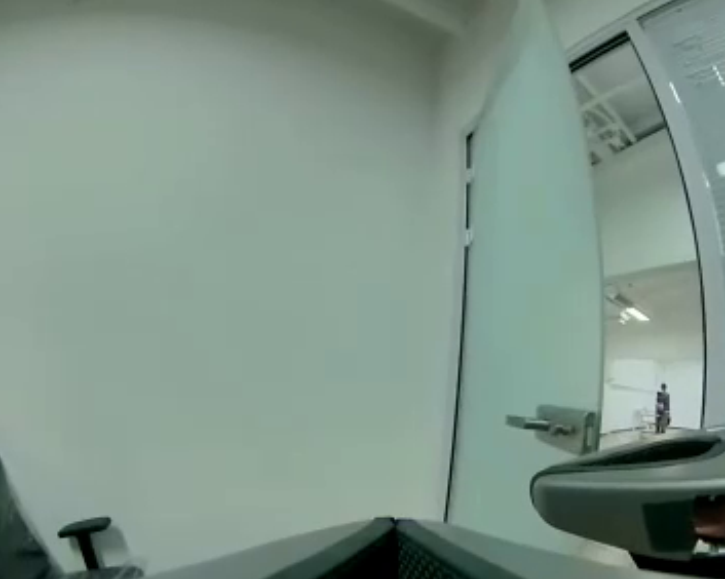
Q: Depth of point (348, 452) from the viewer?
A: 1.06 m
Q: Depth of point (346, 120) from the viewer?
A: 1.43 m
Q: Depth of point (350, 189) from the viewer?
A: 1.34 m
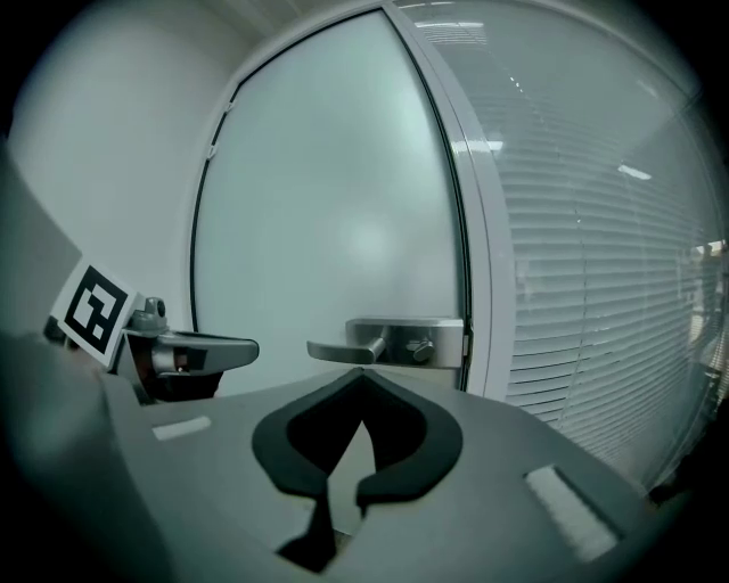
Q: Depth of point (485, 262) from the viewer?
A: 0.17 m
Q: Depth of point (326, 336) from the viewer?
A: 0.29 m
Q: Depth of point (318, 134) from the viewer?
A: 0.29 m
